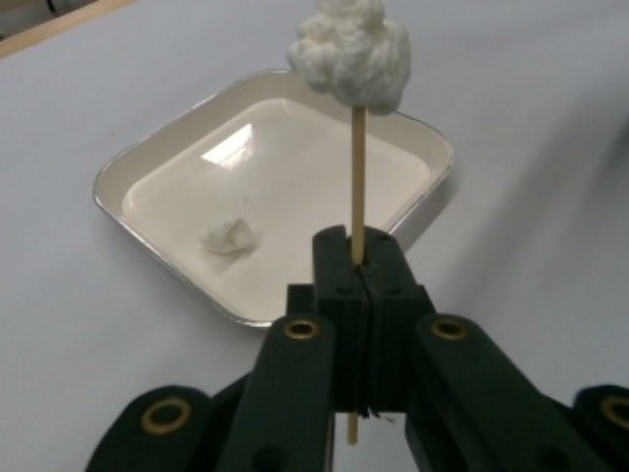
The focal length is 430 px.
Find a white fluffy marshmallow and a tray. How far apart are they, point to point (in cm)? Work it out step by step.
White fluffy marshmallow: at (348, 54), depth ≈ 8.6 cm
Tray: at (246, 160), depth ≈ 25.2 cm
Gap across the image ≈ 4.5 cm
Depth gap = 25.2 - 8.6 = 16.6 cm
Straight-line distance = √(gap across the image² + depth gap²) = √(4.5² + 16.6²) = 17.2 cm
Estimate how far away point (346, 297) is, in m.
0.08
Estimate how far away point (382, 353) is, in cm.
7.9
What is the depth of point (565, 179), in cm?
22.6
